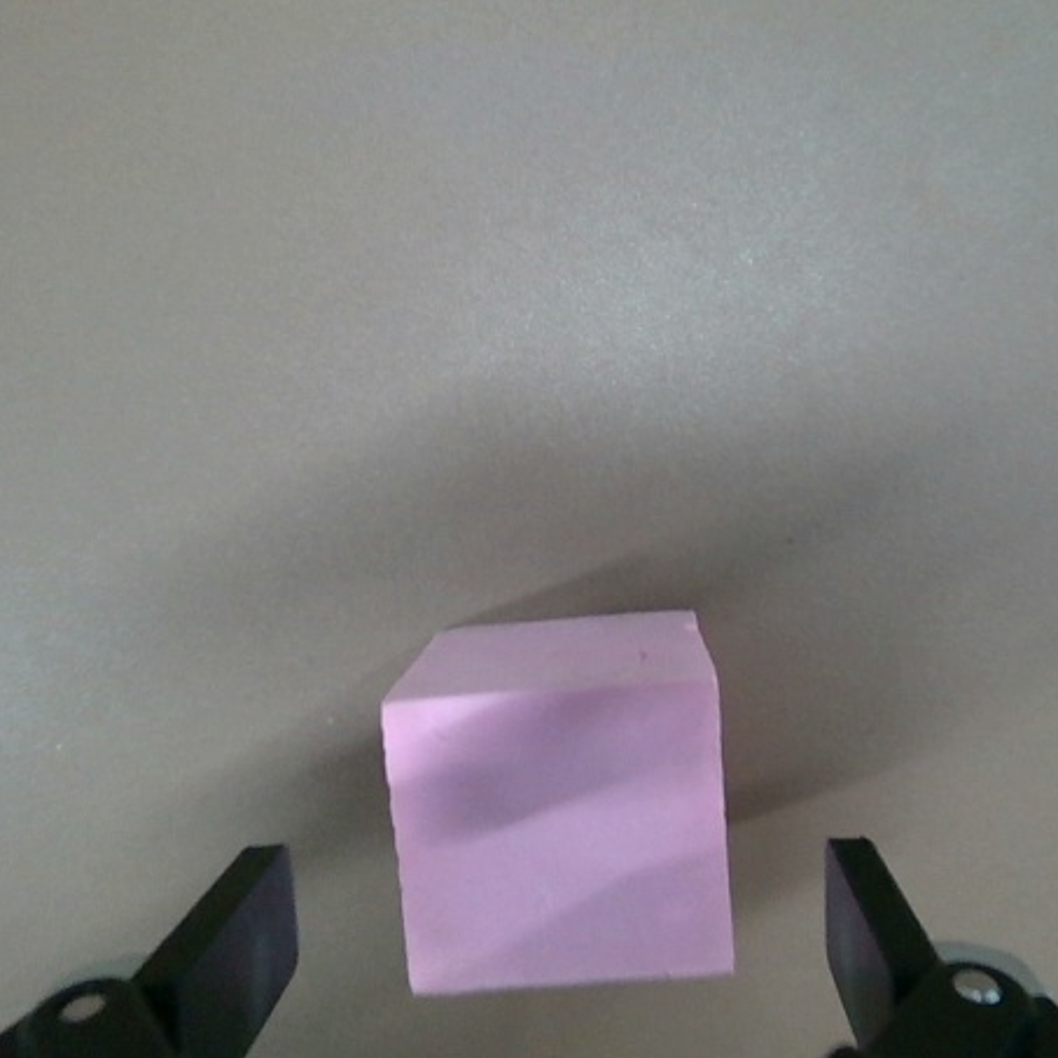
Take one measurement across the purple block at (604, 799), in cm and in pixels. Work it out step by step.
Physical span ~ 6.5 cm
Endpoints: (394, 814), (722, 791)
Apparent span = sqrt((722 - 394)**2 + (814 - 791)**2) = 329 px
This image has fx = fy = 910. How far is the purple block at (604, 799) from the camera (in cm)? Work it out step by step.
Distance = focal length * physical span / apparent span = 910 * 6.5 / 329 = 18.0 cm
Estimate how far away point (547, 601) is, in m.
0.226
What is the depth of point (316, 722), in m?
0.231
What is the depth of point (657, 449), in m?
0.221
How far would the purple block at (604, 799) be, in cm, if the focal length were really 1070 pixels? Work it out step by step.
Distance = focal length * physical span / apparent span = 1070 * 6.5 / 329 = 21.1 cm
